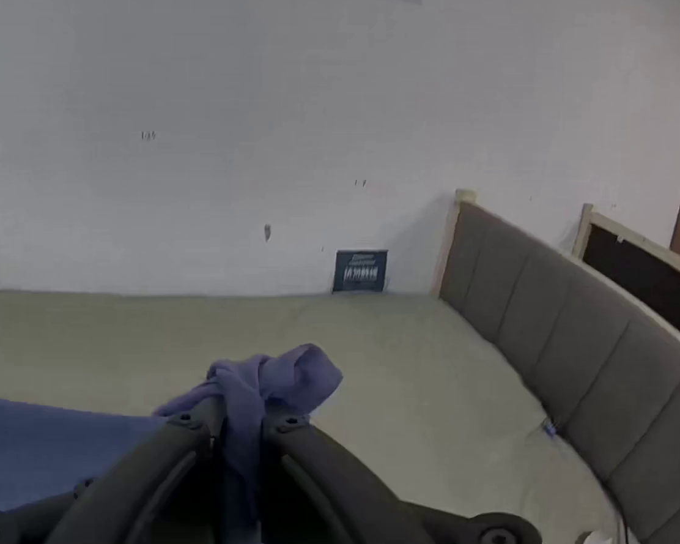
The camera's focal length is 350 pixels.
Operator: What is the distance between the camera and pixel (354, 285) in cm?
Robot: It's roughly 115.4 cm from the lens.
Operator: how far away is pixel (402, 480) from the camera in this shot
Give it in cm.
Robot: Somewhere near 52.2 cm.
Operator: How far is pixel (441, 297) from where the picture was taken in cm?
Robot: Depth: 112.2 cm.
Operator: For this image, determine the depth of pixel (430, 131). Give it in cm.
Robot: Somewhere near 101.2 cm.
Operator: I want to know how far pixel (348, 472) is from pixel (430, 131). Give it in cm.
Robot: roughly 108.9 cm
